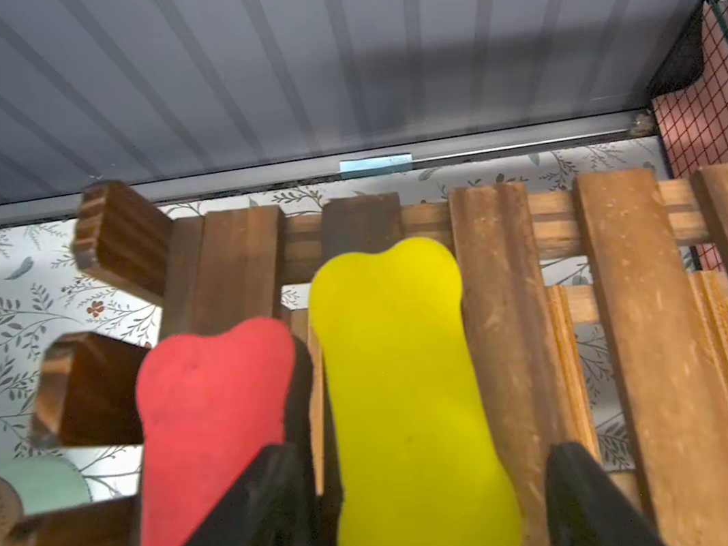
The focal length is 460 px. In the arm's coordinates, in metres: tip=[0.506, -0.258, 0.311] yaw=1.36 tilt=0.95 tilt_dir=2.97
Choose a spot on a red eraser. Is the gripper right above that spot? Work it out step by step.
Red eraser: at (207, 415)
Spot straight below the gripper: (415, 465)
Gap right in the picture ≈ -0.048 m
Gap up in the picture ≈ 0.010 m
Picture right, in the arm's axes = (cos(yaw), sin(yaw)) = (cos(1.36), sin(1.36)) = (0.209, 0.978)
Picture up, in the arm's axes = (-sin(yaw), cos(yaw)) = (-0.978, 0.209)
Move = gap right * picture right + gap up * picture up = -0.048 * (0.209, 0.978) + 0.010 * (-0.978, 0.209) = (-0.020, -0.045) m
Target = tip + move = (0.506, -0.258) + (-0.020, -0.045) = (0.486, -0.303) m
Length of the move = sqrt((-0.020)^2 + (-0.045)^2) = 0.049 m
Lined up (within 0.02 m)? 0.049 >= 0.02, so no
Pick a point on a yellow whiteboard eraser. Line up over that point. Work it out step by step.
Yellow whiteboard eraser: at (398, 399)
Spot straight below the gripper: (415, 465)
Gap right in the picture ≈ -0.004 m
Gap up in the picture ≈ 0.013 m
Picture right, in the arm's axes = (cos(yaw), sin(yaw)) = (cos(1.36), sin(1.36)) = (0.209, 0.978)
Picture up, in the arm's axes = (-sin(yaw), cos(yaw)) = (-0.978, 0.209)
Move = gap right * picture right + gap up * picture up = -0.004 * (0.209, 0.978) + 0.013 * (-0.978, 0.209) = (-0.014, -0.001) m
Target = tip + move = (0.506, -0.258) + (-0.014, -0.001) = (0.492, -0.259) m
Length of the move = sqrt((-0.014)^2 + (-0.001)^2) = 0.014 m
Lined up to begin with (within 0.02 m)? 0.014 < 0.02, so yes
